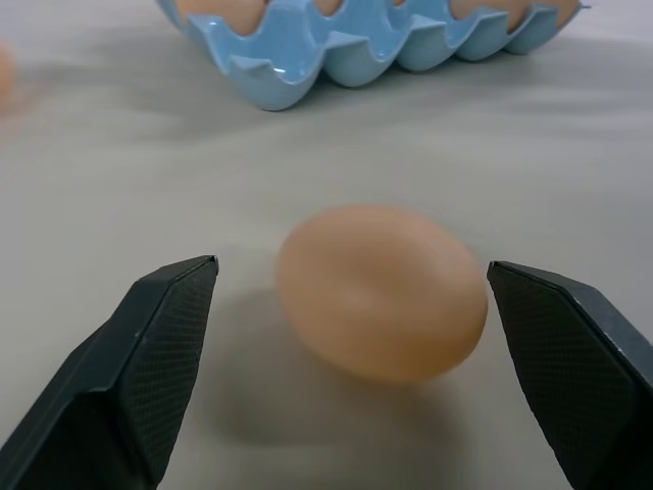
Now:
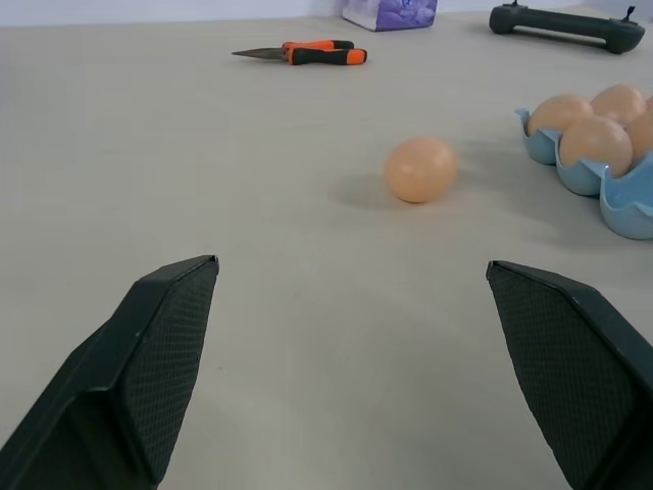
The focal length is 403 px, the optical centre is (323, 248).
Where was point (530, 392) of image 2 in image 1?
on the gripper
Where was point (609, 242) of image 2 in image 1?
[253, 120]
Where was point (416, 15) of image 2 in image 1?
out of view
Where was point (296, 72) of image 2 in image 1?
out of view
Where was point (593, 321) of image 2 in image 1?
on the gripper
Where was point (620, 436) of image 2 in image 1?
on the gripper
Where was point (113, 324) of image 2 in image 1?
on the gripper
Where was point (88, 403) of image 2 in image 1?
on the gripper
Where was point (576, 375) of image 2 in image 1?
on the gripper
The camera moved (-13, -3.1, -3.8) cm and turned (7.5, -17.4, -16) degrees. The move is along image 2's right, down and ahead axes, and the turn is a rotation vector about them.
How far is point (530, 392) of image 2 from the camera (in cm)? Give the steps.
Same point in image 1: it moves with the camera, so can't triangulate
Depth ≈ 8.1 cm
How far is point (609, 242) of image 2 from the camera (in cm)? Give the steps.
Same point in image 1: (253, 120)
Lens distortion: too large to triangulate
Depth ≈ 23.3 cm
